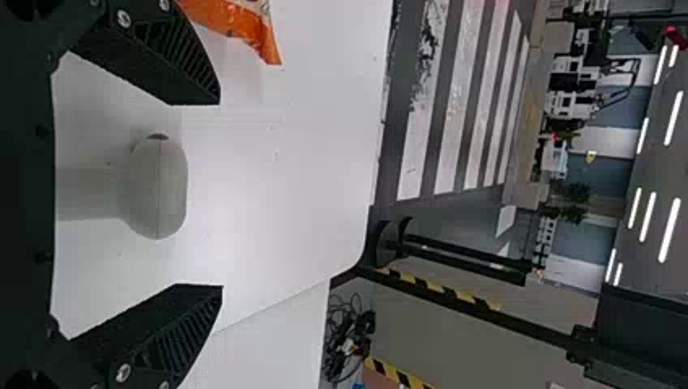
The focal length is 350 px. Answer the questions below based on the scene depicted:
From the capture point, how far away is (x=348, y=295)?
7.013 feet

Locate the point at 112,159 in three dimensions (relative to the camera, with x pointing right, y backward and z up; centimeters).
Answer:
(-17.0, -25.1, 2.4)

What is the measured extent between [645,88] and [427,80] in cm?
1343.6

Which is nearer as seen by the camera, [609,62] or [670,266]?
[670,266]

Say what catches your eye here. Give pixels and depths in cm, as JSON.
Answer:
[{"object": "scanner", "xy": [159, 187], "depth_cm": 24.1}]

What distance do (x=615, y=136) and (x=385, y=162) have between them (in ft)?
44.274

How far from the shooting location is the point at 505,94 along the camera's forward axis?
15.413 feet

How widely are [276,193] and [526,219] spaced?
10978 millimetres

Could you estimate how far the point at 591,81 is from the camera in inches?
317.27

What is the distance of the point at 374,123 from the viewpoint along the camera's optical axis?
1.781 feet

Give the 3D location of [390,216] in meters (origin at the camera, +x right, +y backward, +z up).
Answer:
(0.281, -2.441, -0.162)

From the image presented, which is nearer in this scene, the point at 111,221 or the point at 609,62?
the point at 111,221

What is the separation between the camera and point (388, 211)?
2.408m

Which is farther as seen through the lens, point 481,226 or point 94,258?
point 481,226

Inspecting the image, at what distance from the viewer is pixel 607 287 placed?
1.203m

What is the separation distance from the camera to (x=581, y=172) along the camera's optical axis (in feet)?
41.205

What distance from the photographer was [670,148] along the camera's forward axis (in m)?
7.887

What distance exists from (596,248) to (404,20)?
1345.7 centimetres
